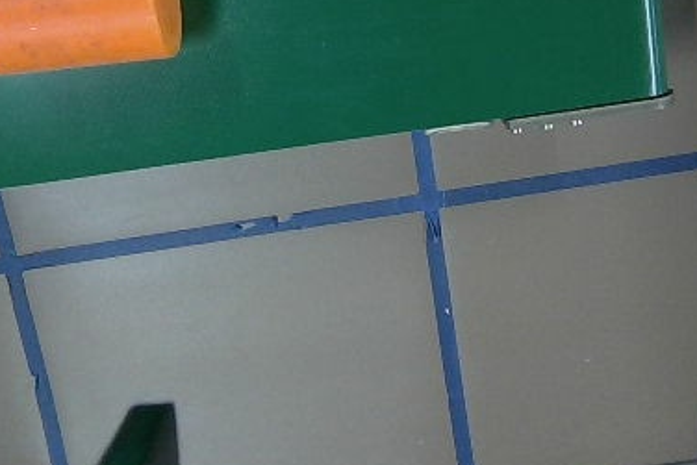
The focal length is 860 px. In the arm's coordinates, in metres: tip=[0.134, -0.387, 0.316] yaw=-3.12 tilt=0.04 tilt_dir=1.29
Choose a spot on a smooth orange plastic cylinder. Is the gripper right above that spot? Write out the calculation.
Smooth orange plastic cylinder: at (110, 10)
Spot straight below the gripper: (400, 126)
Gap right in the picture ≈ -0.124 m
Gap up in the picture ≈ 0.071 m
Picture right, in the arm's axes = (cos(yaw), sin(yaw)) = (cos(-3.12), sin(-3.12)) = (-1.000, -0.022)
Picture up, in the arm's axes = (-sin(yaw), cos(yaw)) = (0.022, -1.000)
Move = gap right × picture right + gap up × picture up = -0.124 × (-1.000, -0.022) + 0.071 × (0.022, -1.000) = (0.126, -0.068) m
Goal = tip + move = (0.134, -0.387) + (0.126, -0.068) = (0.260, -0.455) m
Length of the move = √(0.126² + (-0.068)²) = 0.143 m
Lined up (within 0.02 m)? 0.143 ≥ 0.02, so no
